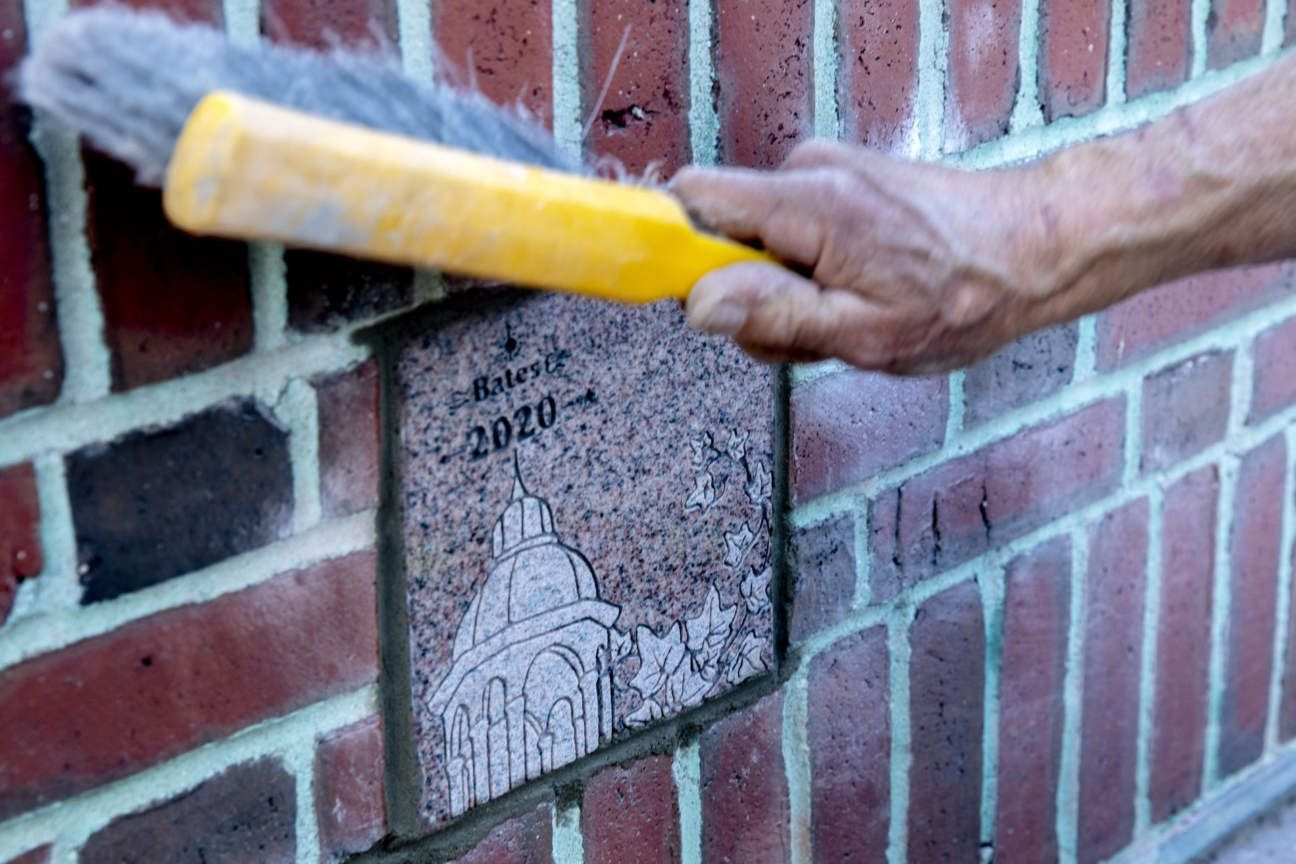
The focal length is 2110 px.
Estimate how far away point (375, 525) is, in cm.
85.1
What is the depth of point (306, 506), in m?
0.827
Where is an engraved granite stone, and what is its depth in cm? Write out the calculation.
Pixel: (572, 529)
Opposite edges: (525, 782), (610, 304)
Size in pixels = sqrt((610 - 525)^2 + (782 - 304)^2) = 485 px
Actual size: about 21.0 cm
Distance = focal length * actual size / size in pixels = 2110 * 21.0 / 485 = 91.4 cm
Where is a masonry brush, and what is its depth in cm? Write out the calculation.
Pixel: (355, 159)
Opposite edges: (23, 65), (765, 257)
Size in pixels = sqrt((765 - 23)^2 + (257 - 65)^2) = 766 px
Actual size: about 25.8 cm
Distance = focal length * actual size / size in pixels = 2110 * 25.8 / 766 = 71.1 cm
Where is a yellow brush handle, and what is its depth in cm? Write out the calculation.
Pixel: (429, 207)
Opposite edges: (175, 155), (766, 259)
Size in pixels = sqrt((766 - 175)^2 + (259 - 155)^2) = 600 px
Actual size: about 20.2 cm
Distance = focal length * actual size / size in pixels = 2110 * 20.2 / 600 = 71.0 cm
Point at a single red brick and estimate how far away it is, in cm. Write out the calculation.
Pixel: (1184, 642)
Opposite edges: (1170, 816), (1197, 471)
Size in pixels = sqrt((1197 - 1170)^2 + (816 - 471)^2) = 346 px
Actual size: about 20.7 cm
Distance = focal length * actual size / size in pixels = 2110 * 20.7 / 346 = 126.2 cm
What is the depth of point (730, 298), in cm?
80.5
